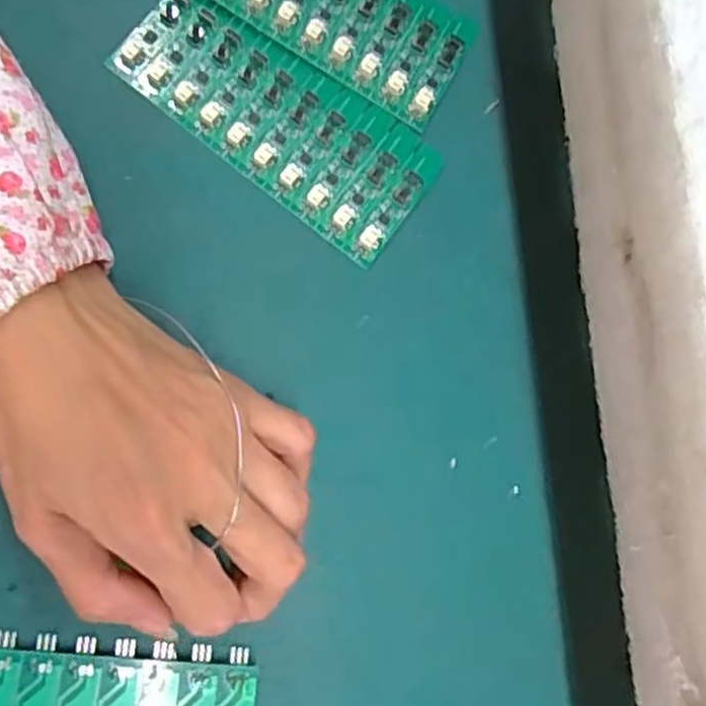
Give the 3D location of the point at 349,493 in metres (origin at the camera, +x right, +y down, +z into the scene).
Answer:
(-0.003, 0.056, 0.310)

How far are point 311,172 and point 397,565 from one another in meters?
0.16

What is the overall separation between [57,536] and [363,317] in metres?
0.15

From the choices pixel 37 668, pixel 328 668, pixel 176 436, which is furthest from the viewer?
pixel 328 668

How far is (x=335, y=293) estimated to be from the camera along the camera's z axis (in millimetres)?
307

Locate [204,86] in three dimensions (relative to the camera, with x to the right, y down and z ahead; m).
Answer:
(-0.063, -0.113, 0.297)

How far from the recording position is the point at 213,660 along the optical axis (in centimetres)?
27.8

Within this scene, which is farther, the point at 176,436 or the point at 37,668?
the point at 37,668

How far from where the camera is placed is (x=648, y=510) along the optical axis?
0.820 feet

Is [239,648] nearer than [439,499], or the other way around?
[239,648]

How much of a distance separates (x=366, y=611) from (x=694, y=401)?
151mm

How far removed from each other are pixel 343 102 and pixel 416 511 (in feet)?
0.57

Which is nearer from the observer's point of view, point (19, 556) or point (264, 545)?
point (264, 545)

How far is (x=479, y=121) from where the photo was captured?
0.33 meters

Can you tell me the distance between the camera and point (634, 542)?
10.14 inches

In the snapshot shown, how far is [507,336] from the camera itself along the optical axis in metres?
0.32

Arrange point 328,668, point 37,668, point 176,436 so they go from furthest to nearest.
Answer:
point 328,668 → point 37,668 → point 176,436

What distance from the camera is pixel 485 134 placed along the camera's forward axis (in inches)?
12.96

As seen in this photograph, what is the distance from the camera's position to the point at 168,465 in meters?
0.22

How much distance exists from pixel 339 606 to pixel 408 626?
28 millimetres

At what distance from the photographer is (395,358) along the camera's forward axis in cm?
31.3

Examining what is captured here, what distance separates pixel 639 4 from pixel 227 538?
0.21 m

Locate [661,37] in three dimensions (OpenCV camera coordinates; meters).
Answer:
(0.088, -0.092, 0.216)
